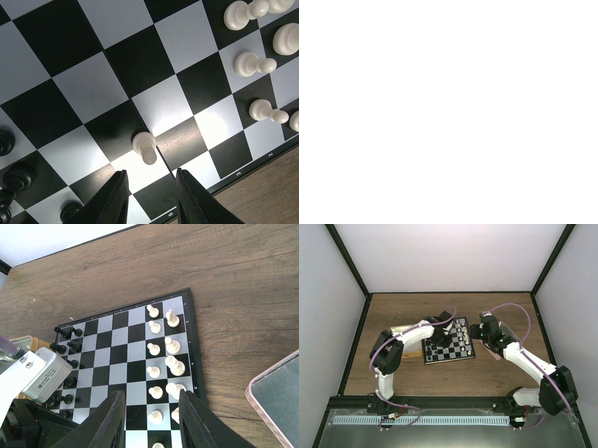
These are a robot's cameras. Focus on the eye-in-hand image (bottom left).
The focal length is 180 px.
In the end effector frame, the vertical misalignment between the approach axis and the pink tray at (278, 401) is 8 cm down.
The left/right displacement of the pink tray at (278, 401) relative to the tool tip is 14 cm right.
The photo places the pink tray at (278, 401) at a depth of 20 cm.
